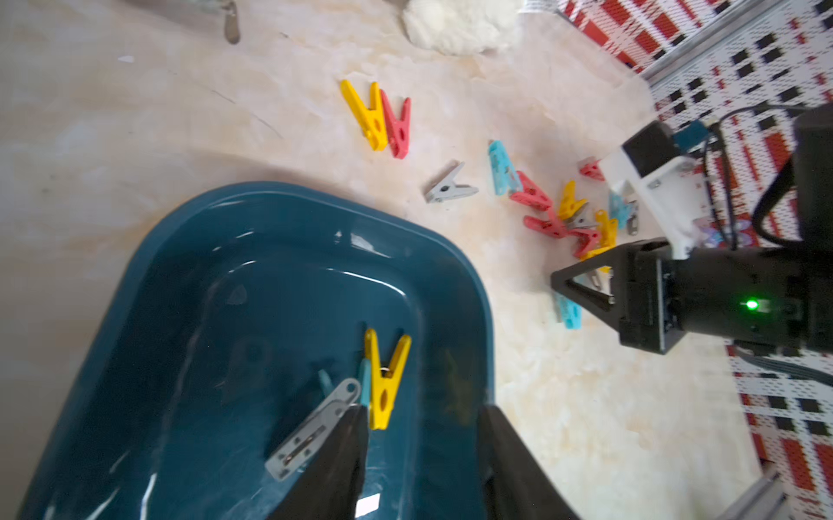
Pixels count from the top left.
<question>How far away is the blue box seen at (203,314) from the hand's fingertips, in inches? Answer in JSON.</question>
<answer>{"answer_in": 5}</answer>
